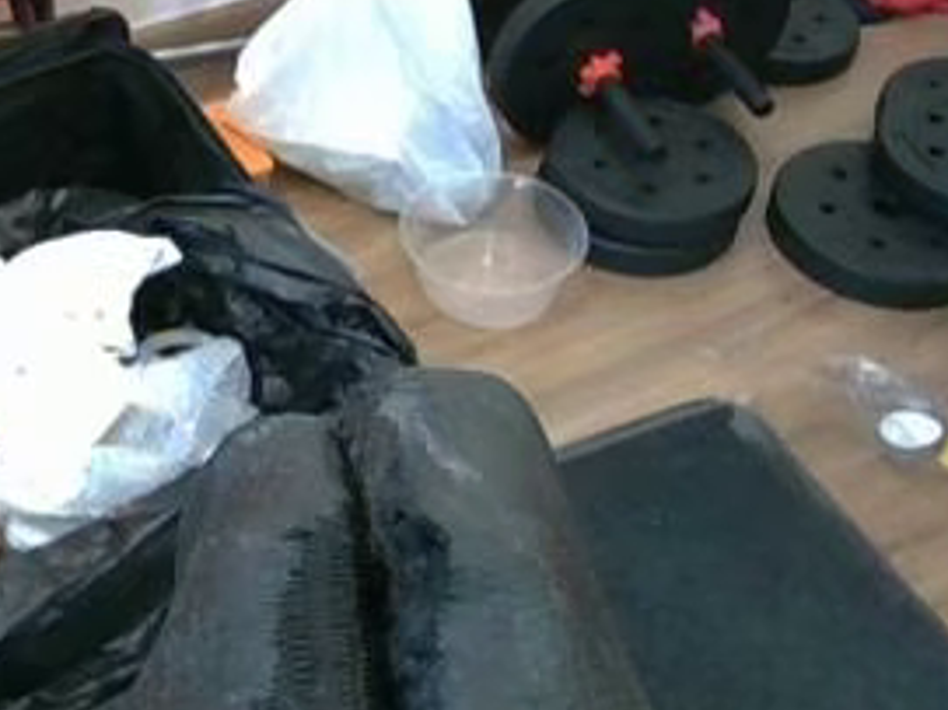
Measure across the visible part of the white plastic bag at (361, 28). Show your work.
Actual size ≈ 21.0 cm
Edge pixels: (257, 33), (470, 23)
Size in the image = √((470 - 257)² + (33 - 23)²) = 213 px
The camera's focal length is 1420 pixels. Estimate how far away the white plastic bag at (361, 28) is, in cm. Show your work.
Depth = focal length × actual size / size in the image = 1420 × 21.0 / 213 = 140.0 cm
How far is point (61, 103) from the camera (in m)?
1.129
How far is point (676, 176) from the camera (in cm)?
136.5
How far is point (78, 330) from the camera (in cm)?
99.7
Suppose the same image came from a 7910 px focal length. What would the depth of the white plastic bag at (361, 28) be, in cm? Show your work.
Depth = focal length × actual size / size in the image = 7910 × 21.0 / 213 = 779.9 cm
